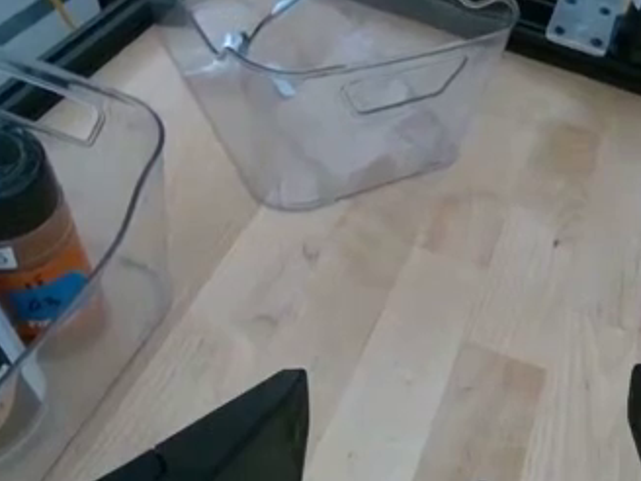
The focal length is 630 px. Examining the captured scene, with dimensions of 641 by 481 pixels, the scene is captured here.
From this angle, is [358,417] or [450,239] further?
[450,239]

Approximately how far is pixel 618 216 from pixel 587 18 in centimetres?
20.1

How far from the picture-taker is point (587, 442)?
11.64 inches

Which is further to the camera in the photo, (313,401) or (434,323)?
(434,323)

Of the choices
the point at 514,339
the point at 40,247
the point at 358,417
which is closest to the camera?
the point at 40,247

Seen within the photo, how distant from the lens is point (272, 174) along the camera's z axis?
14.50 inches

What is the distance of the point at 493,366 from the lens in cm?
32.3

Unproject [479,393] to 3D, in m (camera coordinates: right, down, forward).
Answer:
(0.082, 0.079, 0.313)

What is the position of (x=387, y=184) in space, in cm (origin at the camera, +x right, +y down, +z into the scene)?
(4.4, -3.5, 40.7)

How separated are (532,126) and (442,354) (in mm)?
210

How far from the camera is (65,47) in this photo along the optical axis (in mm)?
453

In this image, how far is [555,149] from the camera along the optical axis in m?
0.435

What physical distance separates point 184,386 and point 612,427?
21.5 cm

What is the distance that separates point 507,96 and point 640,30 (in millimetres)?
118

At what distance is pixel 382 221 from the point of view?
0.386 m

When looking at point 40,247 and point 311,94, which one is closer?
point 40,247

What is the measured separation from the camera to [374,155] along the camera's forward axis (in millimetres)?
373

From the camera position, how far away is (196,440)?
7.8 centimetres

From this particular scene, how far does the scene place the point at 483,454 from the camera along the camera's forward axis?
292 millimetres

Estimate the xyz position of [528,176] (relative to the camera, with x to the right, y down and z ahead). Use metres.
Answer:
(0.141, -0.043, 0.416)

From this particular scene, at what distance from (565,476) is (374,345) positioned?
0.378 feet

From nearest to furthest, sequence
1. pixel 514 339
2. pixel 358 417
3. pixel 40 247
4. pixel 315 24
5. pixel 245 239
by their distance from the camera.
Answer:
pixel 40 247 < pixel 358 417 < pixel 514 339 < pixel 245 239 < pixel 315 24

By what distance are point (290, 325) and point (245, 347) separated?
0.026m
